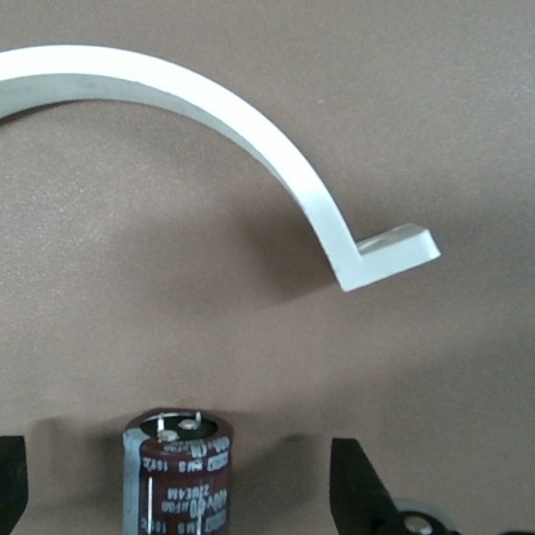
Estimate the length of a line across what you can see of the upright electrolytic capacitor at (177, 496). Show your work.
Real size ≈ 2.8 cm
Opposite edges: (123, 496), (228, 496)
Apparent size = 228 - 123 = 105 px
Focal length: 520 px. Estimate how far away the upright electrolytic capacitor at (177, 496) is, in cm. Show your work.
Distance from the camera = focal length · real size / apparent size = 520 · 2.8 / 105 = 13.9 cm
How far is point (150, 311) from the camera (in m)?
0.155
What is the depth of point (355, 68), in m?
0.148
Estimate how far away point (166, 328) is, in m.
0.156
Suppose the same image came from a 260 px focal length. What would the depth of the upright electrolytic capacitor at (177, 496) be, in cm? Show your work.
Distance from the camera = focal length · real size / apparent size = 260 · 2.8 / 105 = 6.9 cm
